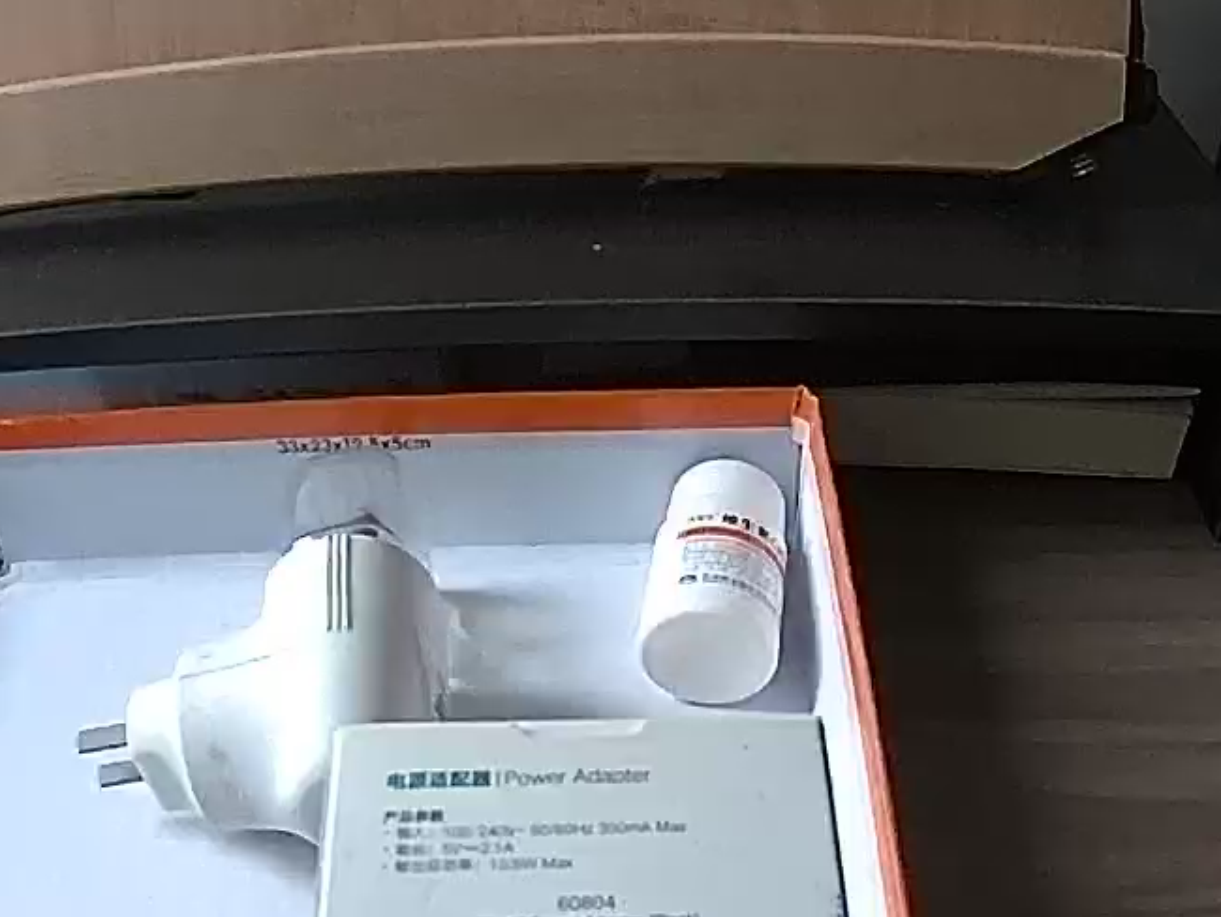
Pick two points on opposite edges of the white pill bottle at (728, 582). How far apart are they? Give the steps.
Physical size ~ 3.1 cm
Edge pixels: (649, 575), (782, 587)
Size in the image = sqrt((782 - 649)**2 + (587 - 575)**2) = 134 px
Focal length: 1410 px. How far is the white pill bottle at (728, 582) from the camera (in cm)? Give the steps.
Distance from the camera = focal length * physical size / size in the image = 1410 * 3.1 / 134 = 32.6 cm
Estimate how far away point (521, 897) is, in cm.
13.5
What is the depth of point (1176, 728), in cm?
32.2
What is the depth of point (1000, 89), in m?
0.338
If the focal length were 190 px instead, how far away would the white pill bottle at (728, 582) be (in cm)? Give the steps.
Distance from the camera = focal length * physical size / size in the image = 190 * 3.1 / 134 = 4.4 cm
